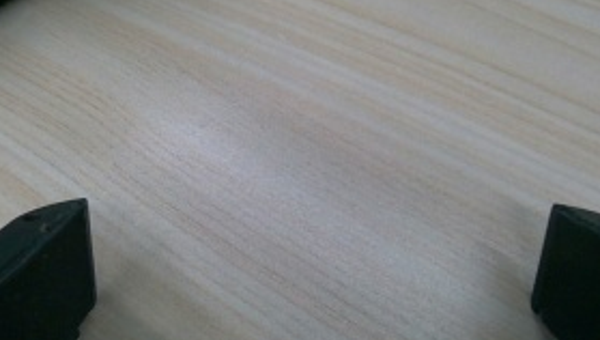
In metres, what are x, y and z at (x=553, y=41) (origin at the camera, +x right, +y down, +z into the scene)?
(0.071, -0.036, 0.138)

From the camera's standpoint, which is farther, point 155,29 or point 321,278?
point 155,29

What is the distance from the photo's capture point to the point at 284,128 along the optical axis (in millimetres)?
119

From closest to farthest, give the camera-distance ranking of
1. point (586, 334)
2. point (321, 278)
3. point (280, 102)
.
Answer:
point (586, 334) → point (321, 278) → point (280, 102)

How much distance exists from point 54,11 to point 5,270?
0.105 metres

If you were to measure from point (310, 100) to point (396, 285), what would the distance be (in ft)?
0.169

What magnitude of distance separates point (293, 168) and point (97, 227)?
0.156 feet

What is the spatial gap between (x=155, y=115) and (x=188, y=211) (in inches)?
1.14

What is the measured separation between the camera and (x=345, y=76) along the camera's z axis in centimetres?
12.8

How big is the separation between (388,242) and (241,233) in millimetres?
33

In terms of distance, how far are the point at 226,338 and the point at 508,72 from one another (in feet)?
0.332

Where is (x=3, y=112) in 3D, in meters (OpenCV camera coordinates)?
(-0.077, -0.015, 0.116)

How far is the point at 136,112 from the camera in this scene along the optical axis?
0.118 m

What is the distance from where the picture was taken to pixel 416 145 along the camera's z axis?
0.119 m

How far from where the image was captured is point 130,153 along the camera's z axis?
0.113 metres

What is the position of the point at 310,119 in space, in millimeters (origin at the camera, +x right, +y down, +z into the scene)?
(3, -13, 121)

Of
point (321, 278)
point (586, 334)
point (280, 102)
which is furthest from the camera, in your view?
point (280, 102)

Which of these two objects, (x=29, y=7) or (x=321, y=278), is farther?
(x=29, y=7)

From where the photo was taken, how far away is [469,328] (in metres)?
0.098

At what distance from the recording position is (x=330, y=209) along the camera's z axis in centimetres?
10.9

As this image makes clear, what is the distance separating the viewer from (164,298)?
97 millimetres

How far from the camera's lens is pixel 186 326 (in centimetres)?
9.4
